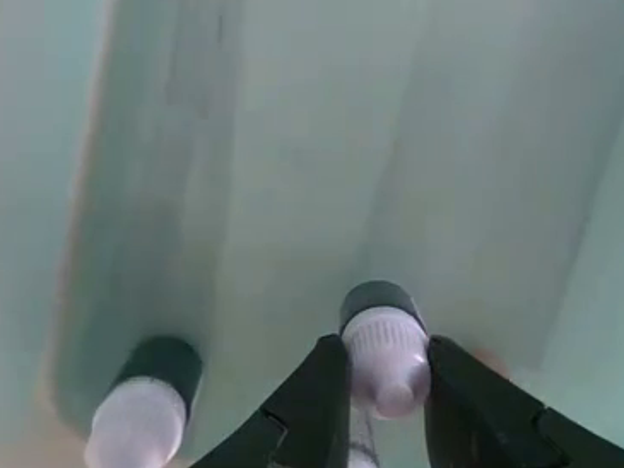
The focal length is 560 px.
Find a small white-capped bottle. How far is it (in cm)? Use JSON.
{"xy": [142, 414], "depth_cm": 12.3}
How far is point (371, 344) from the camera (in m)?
0.102
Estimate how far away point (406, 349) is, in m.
0.101
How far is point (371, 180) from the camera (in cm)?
13.4
